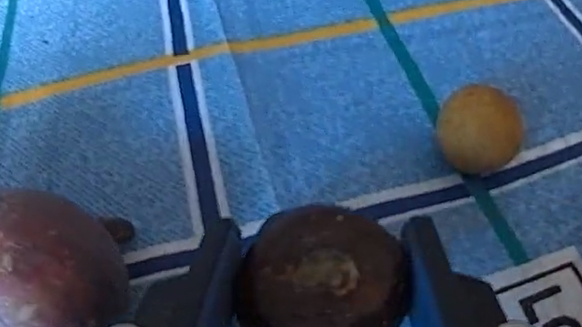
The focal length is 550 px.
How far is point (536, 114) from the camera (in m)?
0.18
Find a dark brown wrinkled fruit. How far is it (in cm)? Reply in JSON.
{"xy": [327, 301], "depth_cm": 10.0}
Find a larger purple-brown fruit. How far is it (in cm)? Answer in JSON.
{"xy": [31, 278], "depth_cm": 9.7}
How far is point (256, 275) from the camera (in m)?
0.11
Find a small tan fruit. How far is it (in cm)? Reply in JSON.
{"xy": [477, 130], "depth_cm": 15.1}
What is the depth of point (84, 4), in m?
0.22
